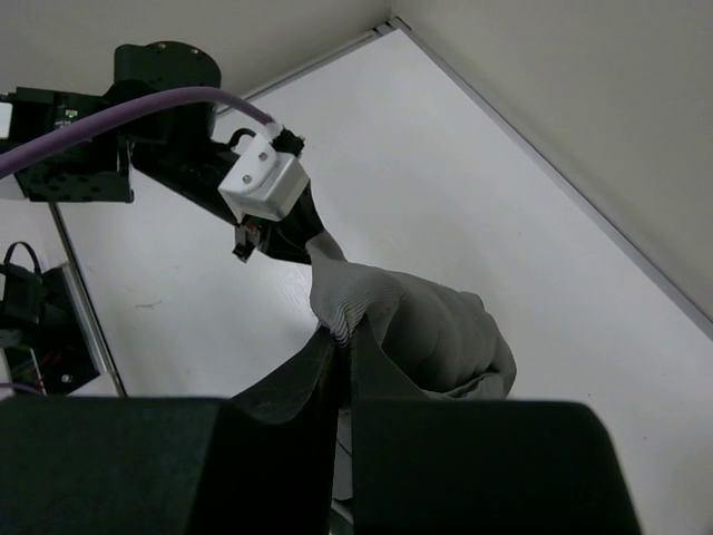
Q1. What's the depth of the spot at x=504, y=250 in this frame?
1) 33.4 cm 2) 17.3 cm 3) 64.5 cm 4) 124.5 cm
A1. 3

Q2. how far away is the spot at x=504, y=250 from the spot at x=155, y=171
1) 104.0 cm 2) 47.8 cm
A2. 2

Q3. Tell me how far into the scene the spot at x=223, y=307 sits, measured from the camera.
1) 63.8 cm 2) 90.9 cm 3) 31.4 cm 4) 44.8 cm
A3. 1

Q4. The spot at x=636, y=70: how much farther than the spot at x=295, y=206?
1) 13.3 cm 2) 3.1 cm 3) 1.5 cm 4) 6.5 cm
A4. 1

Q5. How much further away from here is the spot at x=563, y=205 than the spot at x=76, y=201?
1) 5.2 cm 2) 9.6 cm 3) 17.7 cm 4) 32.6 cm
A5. 4

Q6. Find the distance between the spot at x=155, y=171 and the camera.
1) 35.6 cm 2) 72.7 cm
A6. 1

